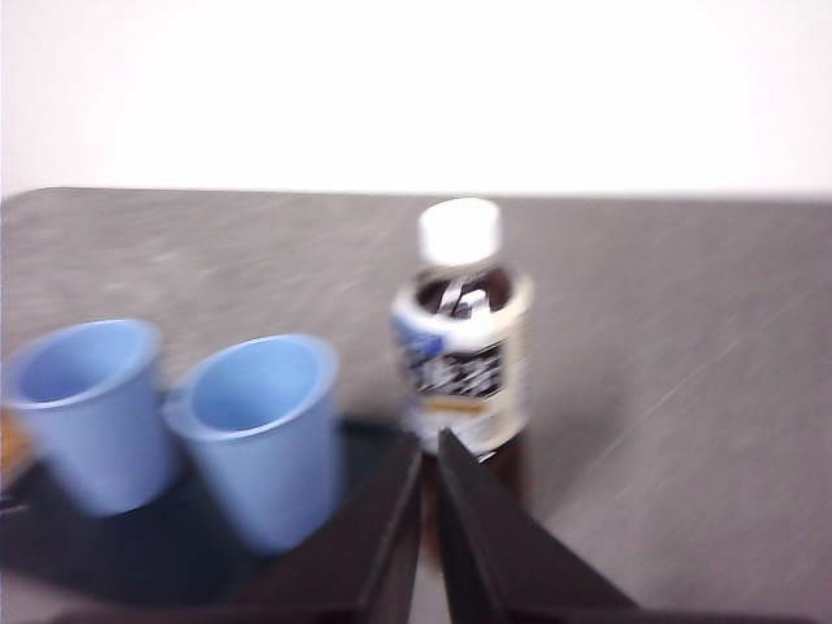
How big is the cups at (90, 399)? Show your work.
Real size ≈ 12.6 cm
Edges: (79, 325), (108, 515)
Apparent size = √((108 − 79)² + (515 − 325)²) = 192 px
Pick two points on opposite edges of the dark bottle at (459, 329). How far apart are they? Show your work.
Real size ≈ 5.8 cm
Edges: (393, 326), (524, 332)
Apparent size = √((524 − 393)² + (332 − 326)²) = 131 px
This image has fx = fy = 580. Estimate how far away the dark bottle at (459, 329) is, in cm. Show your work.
Depth = focal length × real size ÷ apparent size = 580 × 5.8 ÷ 131 = 25.7 cm
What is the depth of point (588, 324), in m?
0.516
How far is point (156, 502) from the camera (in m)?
0.392
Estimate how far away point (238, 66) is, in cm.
75.3
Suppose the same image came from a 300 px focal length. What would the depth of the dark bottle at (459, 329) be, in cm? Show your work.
Depth = focal length × real size ÷ apparent size = 300 × 5.8 ÷ 131 = 13.3 cm
